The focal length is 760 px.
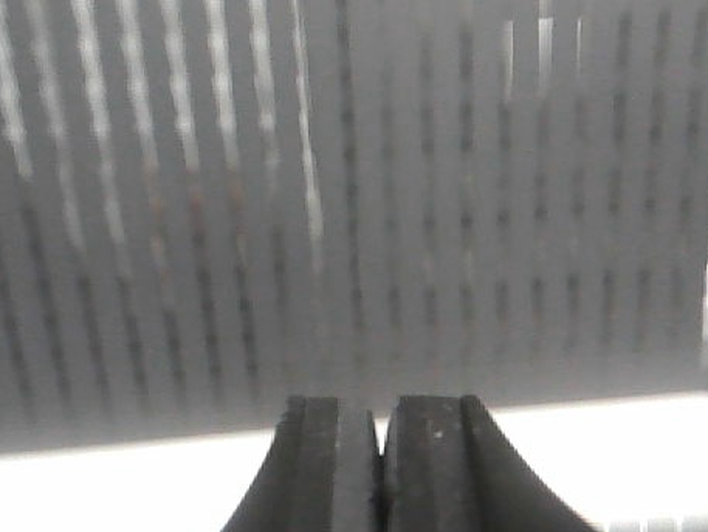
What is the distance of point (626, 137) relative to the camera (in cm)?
32.9

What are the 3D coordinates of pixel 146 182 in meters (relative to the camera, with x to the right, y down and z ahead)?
(-0.087, -0.035, 0.325)

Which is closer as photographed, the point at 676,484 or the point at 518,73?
the point at 518,73

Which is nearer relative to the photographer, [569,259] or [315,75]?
[315,75]

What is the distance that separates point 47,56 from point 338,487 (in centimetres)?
27.0

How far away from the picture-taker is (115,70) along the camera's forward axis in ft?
1.01

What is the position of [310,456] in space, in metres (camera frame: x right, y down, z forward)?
(-0.005, 0.023, 0.094)

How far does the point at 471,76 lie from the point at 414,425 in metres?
0.24

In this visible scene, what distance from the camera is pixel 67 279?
0.34 metres

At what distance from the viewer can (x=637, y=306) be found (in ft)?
1.18

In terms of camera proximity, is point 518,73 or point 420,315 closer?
point 518,73

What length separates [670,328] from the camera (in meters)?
0.36

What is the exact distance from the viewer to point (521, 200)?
13.25 inches

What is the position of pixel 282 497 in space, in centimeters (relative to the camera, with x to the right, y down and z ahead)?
(-0.8, 2.6, 8.7)

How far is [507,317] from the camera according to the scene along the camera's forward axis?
356mm

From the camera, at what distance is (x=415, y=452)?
0.10 m

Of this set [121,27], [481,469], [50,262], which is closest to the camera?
[481,469]

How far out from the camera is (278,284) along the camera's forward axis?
34.5cm

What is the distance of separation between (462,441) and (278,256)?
0.818 feet

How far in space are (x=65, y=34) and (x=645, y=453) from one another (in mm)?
305

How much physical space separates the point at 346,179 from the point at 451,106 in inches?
2.14

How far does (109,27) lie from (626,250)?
9.48 inches

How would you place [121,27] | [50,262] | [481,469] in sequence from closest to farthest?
[481,469] → [121,27] → [50,262]
